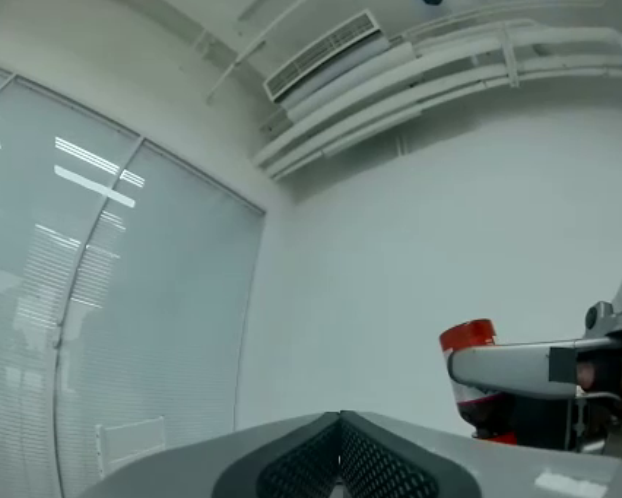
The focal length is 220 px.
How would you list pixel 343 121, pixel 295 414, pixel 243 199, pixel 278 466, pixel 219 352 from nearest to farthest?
pixel 278 466 → pixel 295 414 → pixel 219 352 → pixel 343 121 → pixel 243 199

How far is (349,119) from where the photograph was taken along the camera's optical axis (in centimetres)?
164.1

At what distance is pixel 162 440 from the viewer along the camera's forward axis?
2.174ft

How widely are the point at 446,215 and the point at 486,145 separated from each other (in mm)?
626

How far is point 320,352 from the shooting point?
4.168ft

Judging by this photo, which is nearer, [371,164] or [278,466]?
[278,466]

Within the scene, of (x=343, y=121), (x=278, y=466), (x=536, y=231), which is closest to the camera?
(x=278, y=466)

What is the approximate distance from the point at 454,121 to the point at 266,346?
2.325 metres

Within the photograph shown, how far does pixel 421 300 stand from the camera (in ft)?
3.346

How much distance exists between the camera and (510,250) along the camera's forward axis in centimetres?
81.6

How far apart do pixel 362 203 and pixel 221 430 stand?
6.398ft

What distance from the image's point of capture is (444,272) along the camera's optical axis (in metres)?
1.006

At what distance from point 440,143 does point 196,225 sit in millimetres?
1898

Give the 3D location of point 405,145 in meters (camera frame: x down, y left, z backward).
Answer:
(-0.898, -0.753, -1.725)

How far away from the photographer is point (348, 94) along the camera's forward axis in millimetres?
1487

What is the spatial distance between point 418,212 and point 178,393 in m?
1.876

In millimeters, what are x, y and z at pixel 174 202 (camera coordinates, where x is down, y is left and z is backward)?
(-367, 987, -1537)

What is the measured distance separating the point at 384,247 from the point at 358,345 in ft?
2.079

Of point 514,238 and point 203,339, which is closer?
point 514,238

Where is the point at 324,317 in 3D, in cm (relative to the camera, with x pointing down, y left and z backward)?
(44.8, -8.6, -139.3)

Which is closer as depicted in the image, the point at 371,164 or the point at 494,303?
the point at 494,303

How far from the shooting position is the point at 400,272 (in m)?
1.184

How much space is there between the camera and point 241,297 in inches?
66.75
